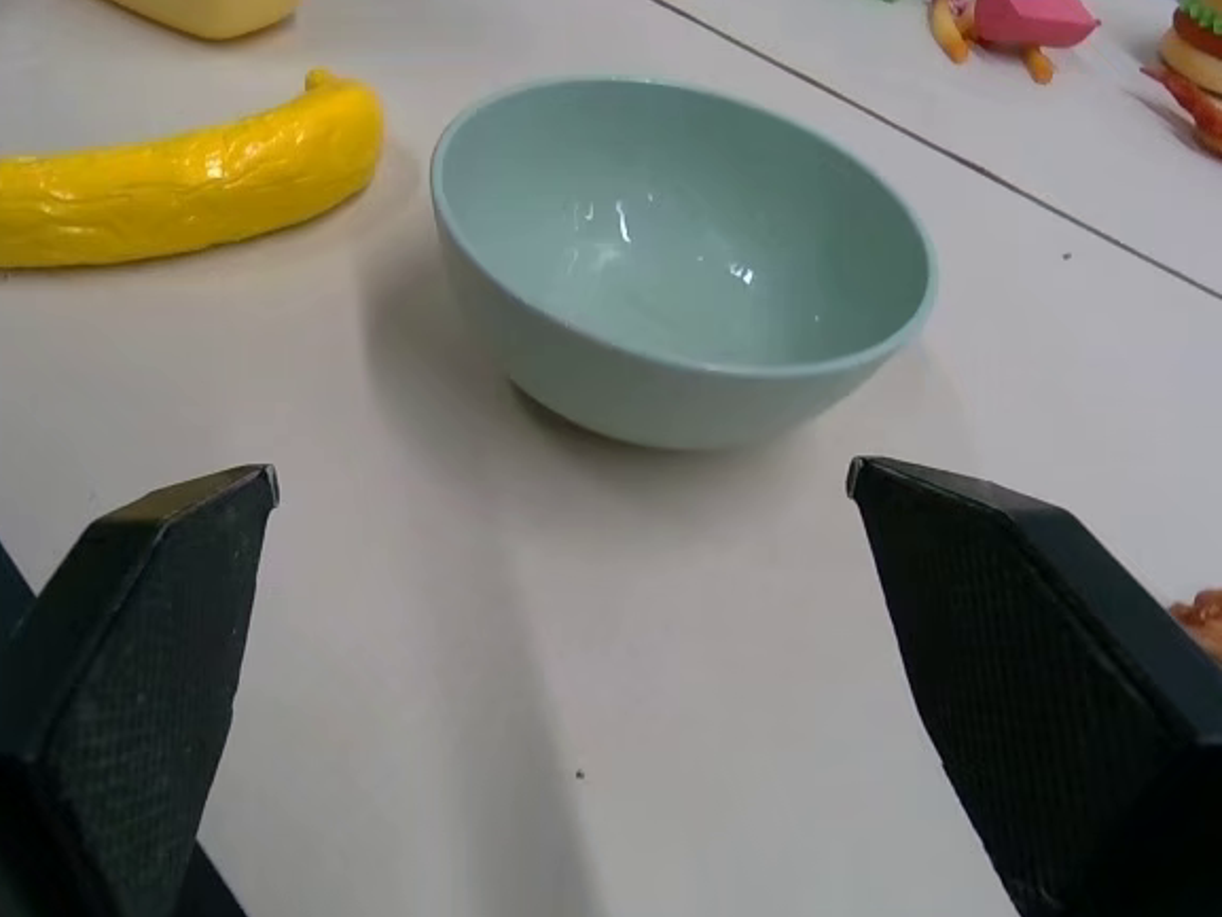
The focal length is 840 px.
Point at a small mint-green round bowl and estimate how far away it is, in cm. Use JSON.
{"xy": [683, 257], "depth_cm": 26.6}
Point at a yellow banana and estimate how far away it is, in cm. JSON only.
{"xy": [140, 170], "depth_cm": 22.8}
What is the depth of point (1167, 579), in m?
0.231
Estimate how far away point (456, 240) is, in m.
0.190
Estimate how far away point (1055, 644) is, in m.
0.066
